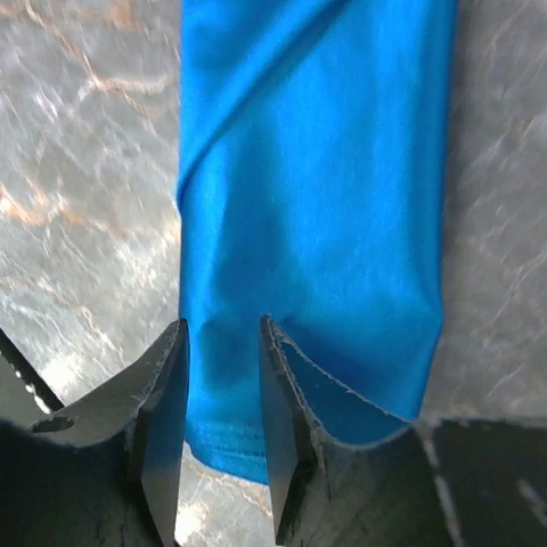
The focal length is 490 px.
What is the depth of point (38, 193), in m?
0.206
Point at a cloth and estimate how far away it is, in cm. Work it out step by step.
Pixel: (317, 74)
Opposite edges: (182, 235), (438, 243)
Span in pixels = sqrt((438 - 182)^2 + (243 - 235)^2) = 256 px
True span: about 8.4 cm
Depth = focal length * true span / span in pixels = 490 * 8.4 / 256 = 16.1 cm
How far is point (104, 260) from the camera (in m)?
0.199
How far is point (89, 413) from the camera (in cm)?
7.9
